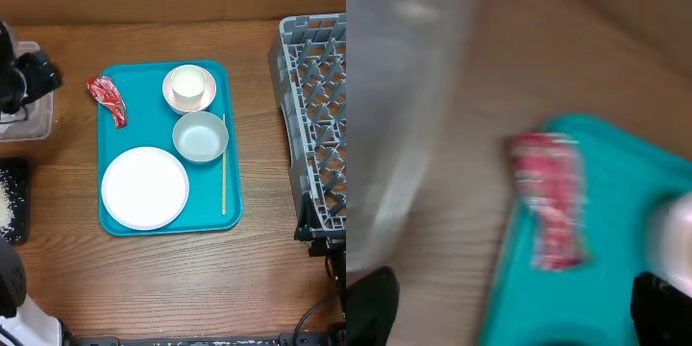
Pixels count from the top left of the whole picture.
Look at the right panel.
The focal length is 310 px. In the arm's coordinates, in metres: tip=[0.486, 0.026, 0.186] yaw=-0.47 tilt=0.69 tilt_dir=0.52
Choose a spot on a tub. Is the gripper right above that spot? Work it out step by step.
Tub: pixel (372, 193)
Spot straight below the gripper: (421, 233)
Error right in the picture: about -0.041 m
Error up in the picture: about 0.032 m
Picture right, in the arm's axes = (cos(yaw), sin(yaw)) = (cos(-0.47), sin(-0.47)) = (0.892, -0.453)
Picture up, in the arm's axes = (-sin(yaw), cos(yaw)) = (0.453, 0.892)
Move = error right * picture right + error up * picture up = -0.041 * (0.892, -0.453) + 0.032 * (0.453, 0.892) = (-0.022, 0.047) m
Target = tip + move = (0.486, 0.026) + (-0.022, 0.047) = (0.464, 0.073) m
Distance to move = sqrt((-0.022)^2 + 0.047^2) = 0.052 m
Lined up (within 0.02 m)? 0.052 >= 0.02, so no
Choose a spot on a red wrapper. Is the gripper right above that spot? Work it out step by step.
Red wrapper: pixel (549, 196)
Spot straight below the gripper: (421, 233)
Error right in the picture: about 0.110 m
Error up in the picture: about 0.033 m
Picture right, in the arm's axes = (cos(yaw), sin(yaw)) = (cos(-0.47), sin(-0.47)) = (0.892, -0.453)
Picture up, in the arm's axes = (-sin(yaw), cos(yaw)) = (0.453, 0.892)
Move = error right * picture right + error up * picture up = 0.110 * (0.892, -0.453) + 0.033 * (0.453, 0.892) = (0.113, -0.020) m
Target = tip + move = (0.486, 0.026) + (0.113, -0.020) = (0.599, 0.006) m
Distance to move = sqrt(0.113^2 + (-0.020)^2) = 0.115 m
Lined up (within 0.02 m)? 0.115 >= 0.02, so no
